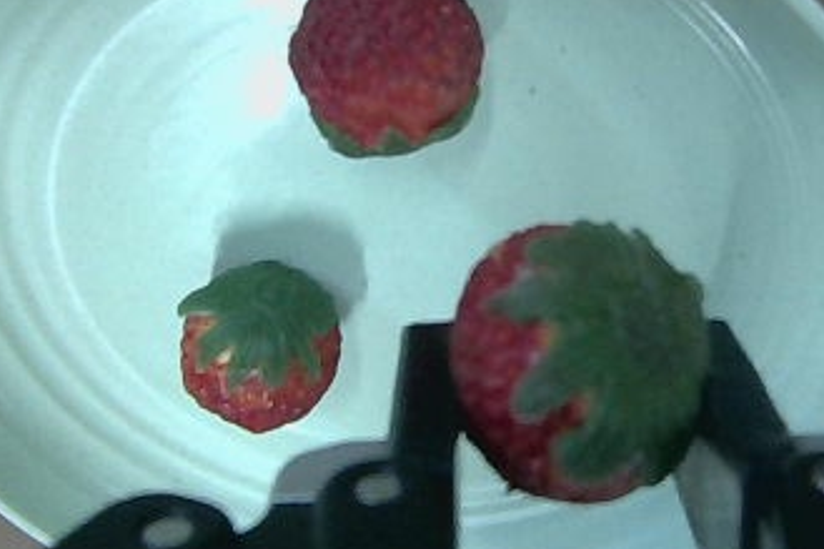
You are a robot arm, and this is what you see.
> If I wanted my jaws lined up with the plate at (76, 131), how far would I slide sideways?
left by 8.8 centimetres
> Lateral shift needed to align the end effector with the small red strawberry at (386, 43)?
left by 2.8 centimetres
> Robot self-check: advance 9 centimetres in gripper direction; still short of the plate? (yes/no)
no
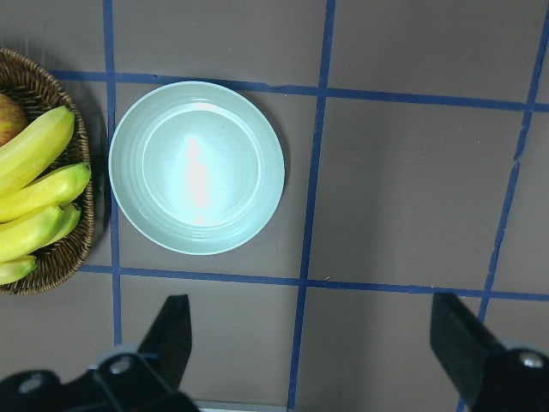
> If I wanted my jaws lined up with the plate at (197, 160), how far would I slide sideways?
left by 11.6 centimetres
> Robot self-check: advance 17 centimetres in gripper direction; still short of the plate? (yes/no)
yes
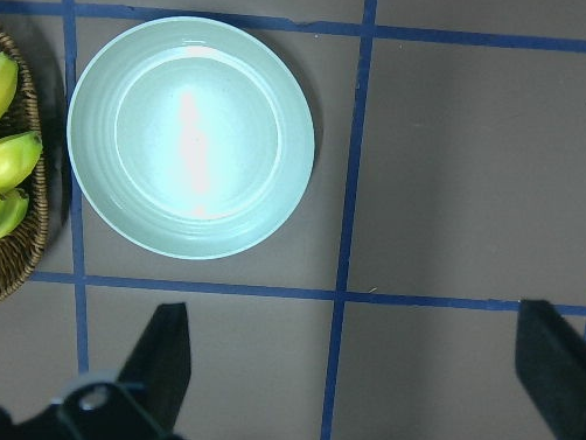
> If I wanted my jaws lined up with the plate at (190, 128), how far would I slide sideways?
left by 11.9 centimetres
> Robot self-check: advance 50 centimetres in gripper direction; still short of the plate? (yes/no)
no
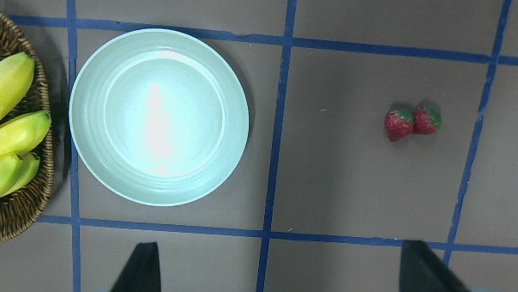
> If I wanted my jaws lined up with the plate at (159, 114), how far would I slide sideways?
left by 12.3 centimetres
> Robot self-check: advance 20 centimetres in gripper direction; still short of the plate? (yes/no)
yes
